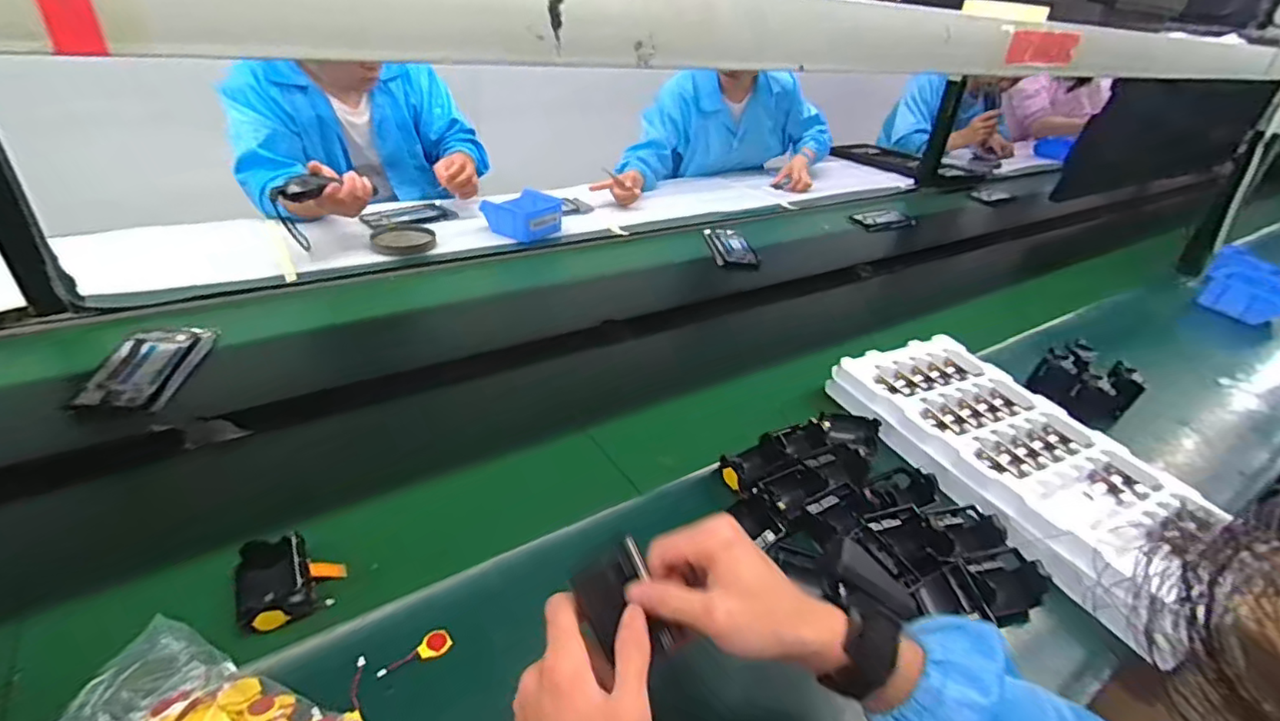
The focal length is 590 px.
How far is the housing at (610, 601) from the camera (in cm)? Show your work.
Opposite edges: (614, 544), (667, 652)
Physical span ≈ 7.8 cm
Span in the image = √((667 − 614)² + (652 − 544)²) = 120 px
Distance from the camera = focal length × physical span / span in the image = 590 × 7.8 / 120 = 38.4 cm
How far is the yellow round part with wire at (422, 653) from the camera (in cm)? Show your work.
Opposite edges: (377, 679), (447, 629)
Physical span ≈ 6.6 cm
Span in the image = √((447 − 377)² + (679 − 629)²) = 86 px
Distance from the camera = focal length × physical span / span in the image = 590 × 6.6 / 86 = 45.3 cm
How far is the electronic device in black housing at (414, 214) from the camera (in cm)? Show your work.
Opposite edges: (363, 223), (451, 209)
Physical span ≈ 18.7 cm
Span in the image = √((451 − 363)² + (223 − 209)²) = 89 px
Distance from the camera = focal length × physical span / span in the image = 590 × 18.7 / 89 = 124.0 cm
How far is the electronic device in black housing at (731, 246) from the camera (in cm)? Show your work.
Opposite edges: (703, 231), (759, 266)
Physical span ≈ 14.3 cm
Span in the image = √((759 − 703)² + (266 − 231)²) = 66 px
Distance from the camera = focal length × physical span / span in the image = 590 × 14.3 / 66 = 127.8 cm
